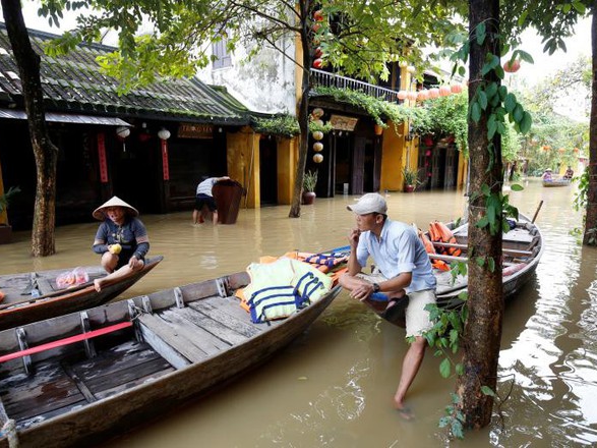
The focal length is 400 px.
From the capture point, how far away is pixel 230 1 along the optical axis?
839 centimetres

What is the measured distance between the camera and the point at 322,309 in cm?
395

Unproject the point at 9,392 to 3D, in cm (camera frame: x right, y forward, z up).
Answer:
(-210, 281, -122)

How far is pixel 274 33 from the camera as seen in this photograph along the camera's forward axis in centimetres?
1170

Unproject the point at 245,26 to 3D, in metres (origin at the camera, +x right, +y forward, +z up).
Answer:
(-1.52, 11.28, 5.63)

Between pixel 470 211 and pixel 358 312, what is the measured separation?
2.76 metres

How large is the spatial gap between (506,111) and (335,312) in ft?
11.0

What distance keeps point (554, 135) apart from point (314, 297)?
3308cm

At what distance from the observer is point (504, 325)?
4561mm

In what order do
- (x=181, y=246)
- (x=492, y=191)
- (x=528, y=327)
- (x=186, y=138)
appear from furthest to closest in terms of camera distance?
(x=186, y=138) → (x=181, y=246) → (x=528, y=327) → (x=492, y=191)

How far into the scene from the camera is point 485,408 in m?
2.69

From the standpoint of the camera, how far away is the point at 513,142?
2191 cm

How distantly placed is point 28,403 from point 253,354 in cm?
161

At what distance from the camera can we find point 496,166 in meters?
2.35

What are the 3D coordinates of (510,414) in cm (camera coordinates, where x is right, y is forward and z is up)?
(157, 300, -142)

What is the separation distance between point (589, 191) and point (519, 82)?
34.8 metres

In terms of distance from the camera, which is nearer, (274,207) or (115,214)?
(115,214)

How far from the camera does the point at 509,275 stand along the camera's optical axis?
179 inches

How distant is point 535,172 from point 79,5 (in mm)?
42040

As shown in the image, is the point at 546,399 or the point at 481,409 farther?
the point at 546,399

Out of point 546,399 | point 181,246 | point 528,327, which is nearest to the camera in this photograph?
point 546,399

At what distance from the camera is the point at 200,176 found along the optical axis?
1265 cm
